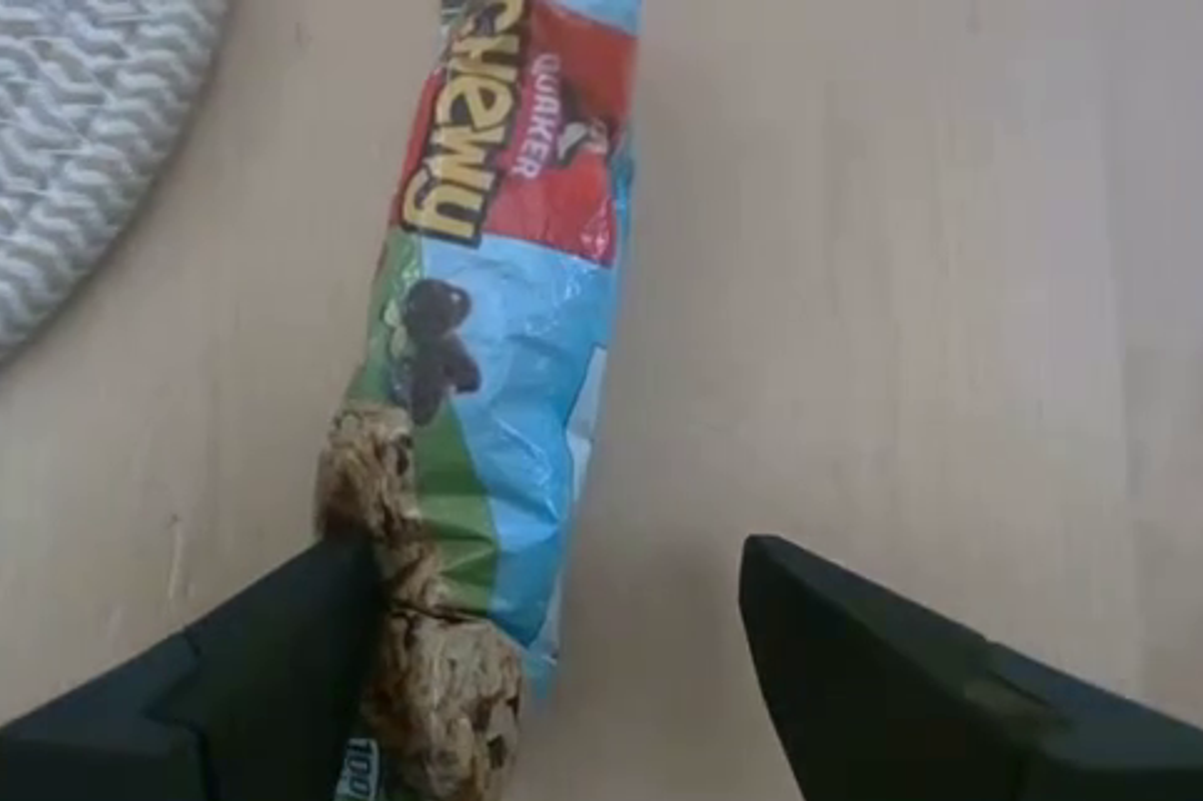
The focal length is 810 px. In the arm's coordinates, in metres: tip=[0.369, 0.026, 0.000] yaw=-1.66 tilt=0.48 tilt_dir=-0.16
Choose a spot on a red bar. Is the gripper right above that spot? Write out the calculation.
Red bar: at (487, 425)
Going straight down, the gripper lands at: (564, 586)
Error right in the image ≈ -0.011 m
Error up in the image ≈ 0.019 m
Image right, in the arm's axes = (cos(yaw), sin(yaw)) = (cos(-1.66), sin(-1.66)) = (-0.089, -0.996)
Image up, in the arm's axes = (-sin(yaw), cos(yaw)) = (0.996, -0.089)
Move = error right * image right + error up * image up = -0.011 * (-0.089, -0.996) + 0.019 * (0.996, -0.089) = (0.020, 0.009) m
New position = tip + move = (0.369, 0.026) + (0.020, 0.009) = (0.389, 0.035) m
Length of the move = sqrt(0.020^2 + 0.009^2) = 0.022 m
Lined up (within 0.02 m)? 0.022 >= 0.02, so no
